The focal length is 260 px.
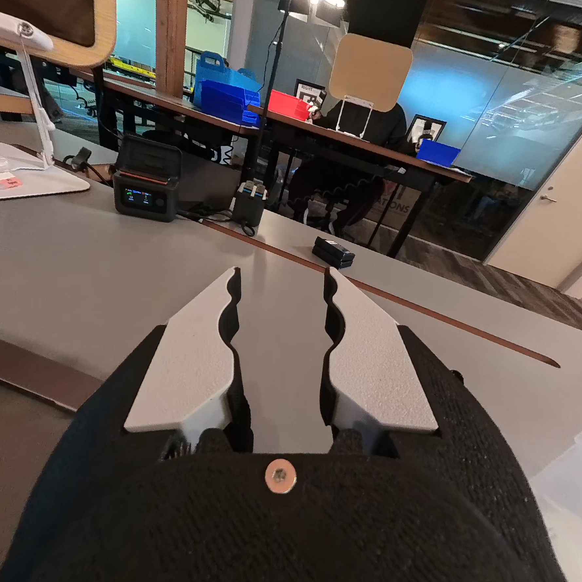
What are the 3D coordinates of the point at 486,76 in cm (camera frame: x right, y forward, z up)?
(199.1, 278.8, 219.6)

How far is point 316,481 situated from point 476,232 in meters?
4.206

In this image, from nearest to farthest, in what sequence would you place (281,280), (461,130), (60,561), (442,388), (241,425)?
1. (60,561)
2. (442,388)
3. (241,425)
4. (281,280)
5. (461,130)

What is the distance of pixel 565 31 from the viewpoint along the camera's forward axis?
2.540m

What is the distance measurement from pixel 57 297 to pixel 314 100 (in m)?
2.546

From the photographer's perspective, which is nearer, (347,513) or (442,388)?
(347,513)

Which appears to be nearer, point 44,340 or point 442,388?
point 442,388

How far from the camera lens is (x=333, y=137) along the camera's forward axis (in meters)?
1.380

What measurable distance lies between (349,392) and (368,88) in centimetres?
160.2

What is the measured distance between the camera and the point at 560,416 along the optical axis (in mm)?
272

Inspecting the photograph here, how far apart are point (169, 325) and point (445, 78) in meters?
3.947

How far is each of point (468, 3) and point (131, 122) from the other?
3323 mm

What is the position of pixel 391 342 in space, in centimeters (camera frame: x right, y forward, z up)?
(3.3, 8.7, -1.7)

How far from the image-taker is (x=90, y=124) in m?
3.674

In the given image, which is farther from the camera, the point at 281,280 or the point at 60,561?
the point at 281,280

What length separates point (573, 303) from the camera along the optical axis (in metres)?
3.166

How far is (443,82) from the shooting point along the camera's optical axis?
9.474ft

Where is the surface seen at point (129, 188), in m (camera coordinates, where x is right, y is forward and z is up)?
(-0.209, 0.336, 0.132)

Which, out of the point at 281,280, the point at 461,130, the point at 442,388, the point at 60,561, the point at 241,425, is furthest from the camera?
the point at 461,130

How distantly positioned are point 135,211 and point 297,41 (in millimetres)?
3841

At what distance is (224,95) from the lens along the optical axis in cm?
152.3

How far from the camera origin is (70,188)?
363 millimetres

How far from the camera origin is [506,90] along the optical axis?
110.24 inches
